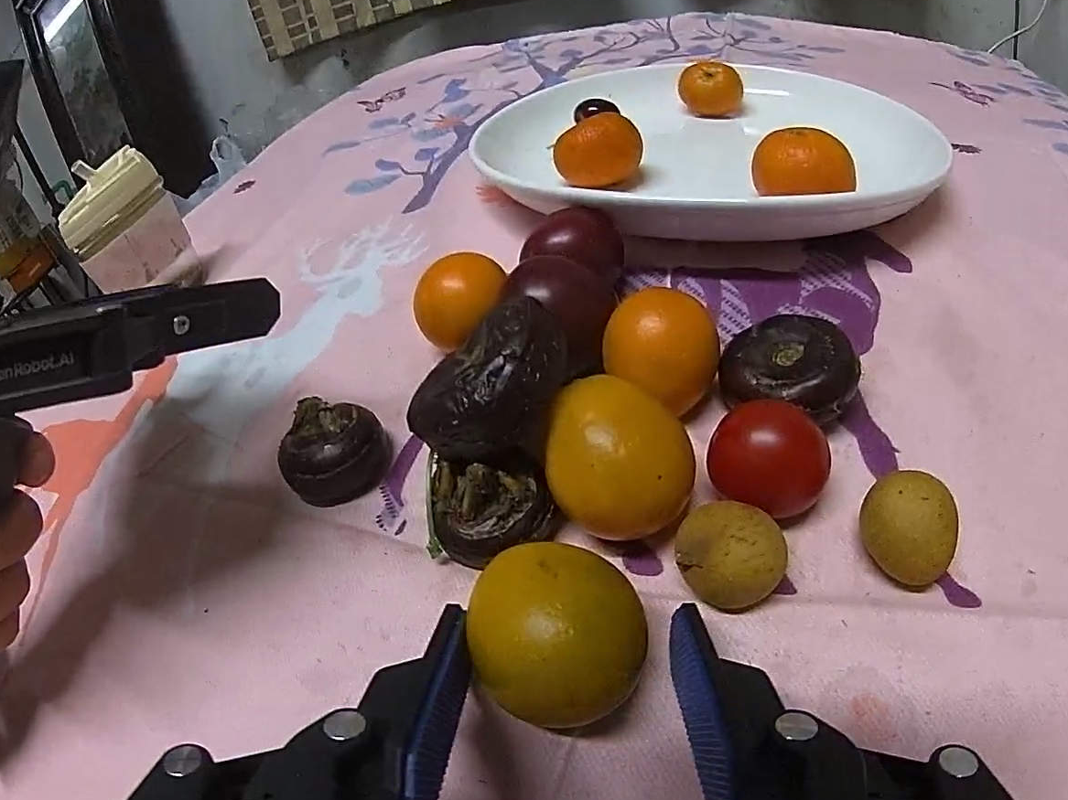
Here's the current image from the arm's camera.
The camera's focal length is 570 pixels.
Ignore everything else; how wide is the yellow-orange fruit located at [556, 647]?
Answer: Something like 0.037 metres.
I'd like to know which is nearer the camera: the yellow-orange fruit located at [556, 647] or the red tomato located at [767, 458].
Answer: The yellow-orange fruit is closer to the camera.
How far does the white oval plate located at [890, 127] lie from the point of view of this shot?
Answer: It's about 0.243 metres away.
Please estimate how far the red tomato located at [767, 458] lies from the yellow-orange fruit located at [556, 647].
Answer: About 0.066 metres.
